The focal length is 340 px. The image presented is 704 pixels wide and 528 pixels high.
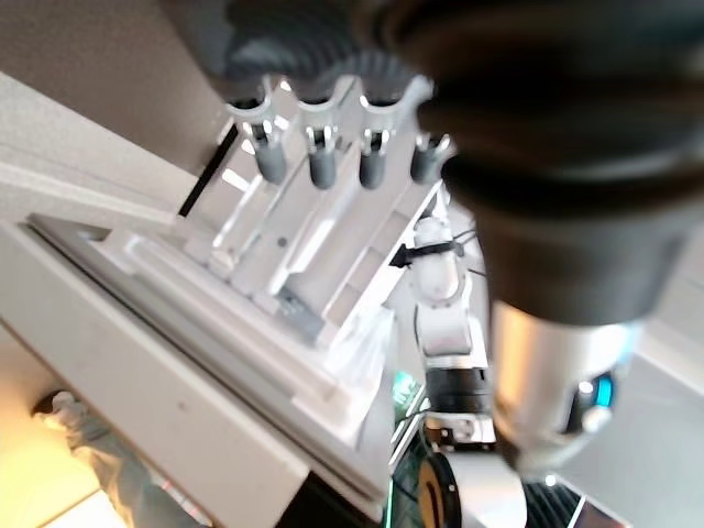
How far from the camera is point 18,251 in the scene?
0.628 feet

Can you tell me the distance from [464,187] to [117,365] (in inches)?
7.46

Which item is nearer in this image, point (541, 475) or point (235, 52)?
point (235, 52)

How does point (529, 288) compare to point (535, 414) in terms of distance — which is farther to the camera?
point (535, 414)

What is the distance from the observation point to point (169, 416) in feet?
0.56

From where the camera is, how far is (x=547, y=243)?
0.06m

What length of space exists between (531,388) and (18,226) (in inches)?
10.67

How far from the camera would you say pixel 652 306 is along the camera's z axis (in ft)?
0.23

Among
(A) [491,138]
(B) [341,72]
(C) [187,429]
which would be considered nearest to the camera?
(A) [491,138]

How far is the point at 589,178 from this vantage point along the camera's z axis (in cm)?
5.3

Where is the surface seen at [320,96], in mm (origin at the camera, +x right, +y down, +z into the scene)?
(-13, -64, 117)

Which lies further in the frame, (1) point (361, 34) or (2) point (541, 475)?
(2) point (541, 475)

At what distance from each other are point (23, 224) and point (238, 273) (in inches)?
4.88

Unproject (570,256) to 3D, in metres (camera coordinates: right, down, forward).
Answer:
(0.037, -0.005, 0.061)

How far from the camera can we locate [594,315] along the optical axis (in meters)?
0.07

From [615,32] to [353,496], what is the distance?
179 millimetres

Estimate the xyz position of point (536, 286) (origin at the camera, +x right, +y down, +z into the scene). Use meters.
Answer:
(0.036, 0.001, 0.070)

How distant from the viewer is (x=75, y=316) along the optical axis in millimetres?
182

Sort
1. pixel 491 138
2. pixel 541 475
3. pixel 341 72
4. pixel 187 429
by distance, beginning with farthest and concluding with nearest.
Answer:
pixel 187 429 > pixel 541 475 > pixel 341 72 > pixel 491 138

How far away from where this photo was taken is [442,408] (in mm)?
311

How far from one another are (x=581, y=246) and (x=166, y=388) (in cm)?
18.4

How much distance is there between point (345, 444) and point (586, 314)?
5.87 inches

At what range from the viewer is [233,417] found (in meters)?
0.17
